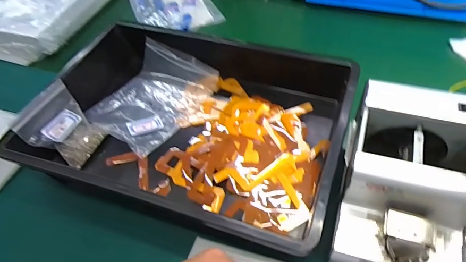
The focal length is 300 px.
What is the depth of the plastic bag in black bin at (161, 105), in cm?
50.4
